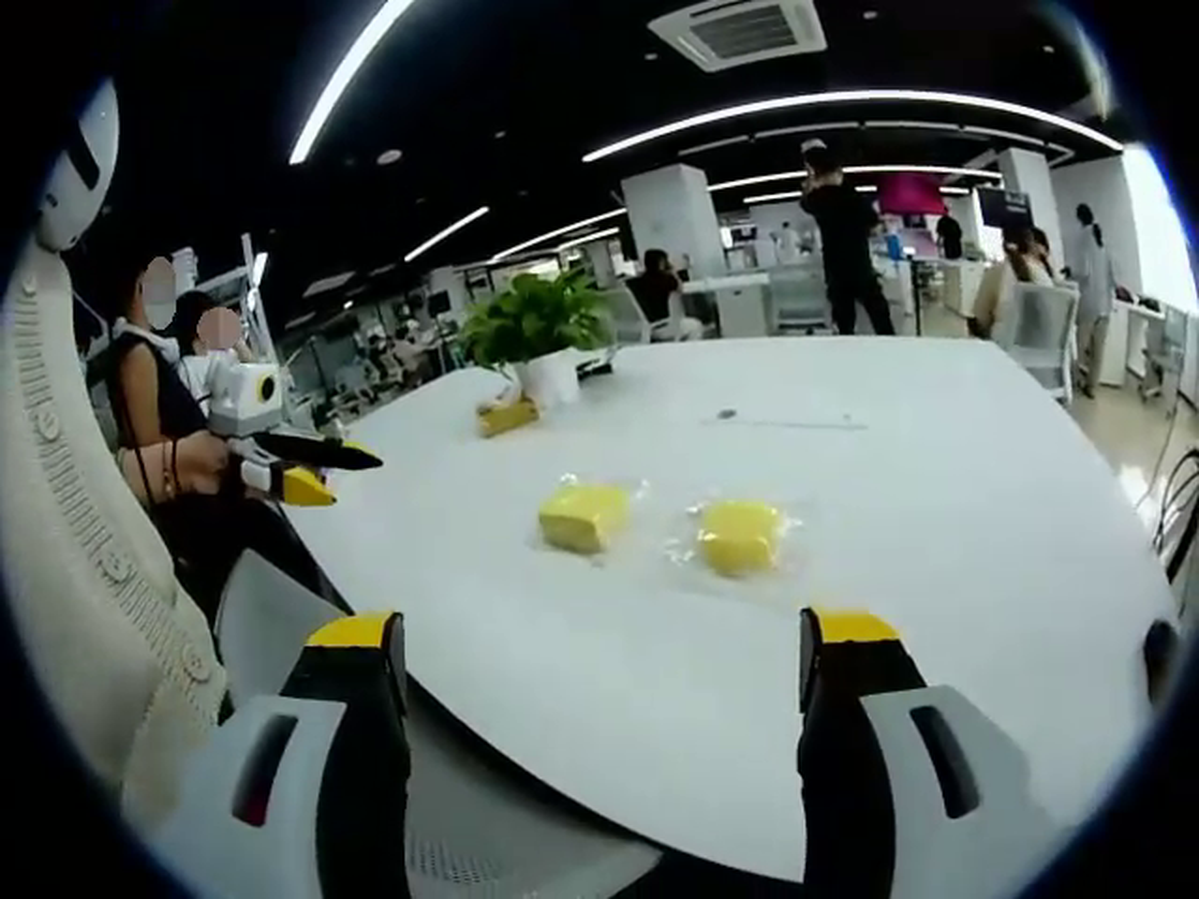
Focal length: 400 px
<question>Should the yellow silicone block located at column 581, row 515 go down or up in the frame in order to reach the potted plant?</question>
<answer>Up</answer>
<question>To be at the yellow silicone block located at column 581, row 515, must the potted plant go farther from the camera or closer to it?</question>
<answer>Closer</answer>
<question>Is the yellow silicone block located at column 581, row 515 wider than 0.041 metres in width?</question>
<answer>Yes</answer>
